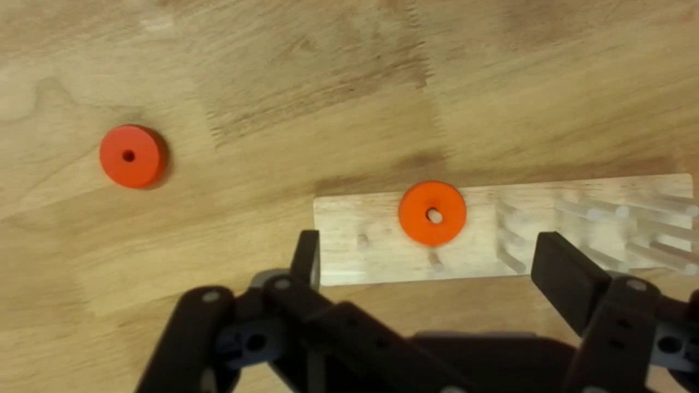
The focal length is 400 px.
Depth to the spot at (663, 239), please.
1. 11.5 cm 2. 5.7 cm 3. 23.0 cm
3
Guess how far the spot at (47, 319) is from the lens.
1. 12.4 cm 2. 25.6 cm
2
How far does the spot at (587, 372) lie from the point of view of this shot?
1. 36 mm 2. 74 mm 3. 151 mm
2
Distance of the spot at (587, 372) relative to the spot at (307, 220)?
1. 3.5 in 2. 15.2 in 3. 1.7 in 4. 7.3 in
4
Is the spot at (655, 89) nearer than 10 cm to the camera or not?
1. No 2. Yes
1
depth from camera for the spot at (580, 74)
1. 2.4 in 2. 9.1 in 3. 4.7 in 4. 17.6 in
2
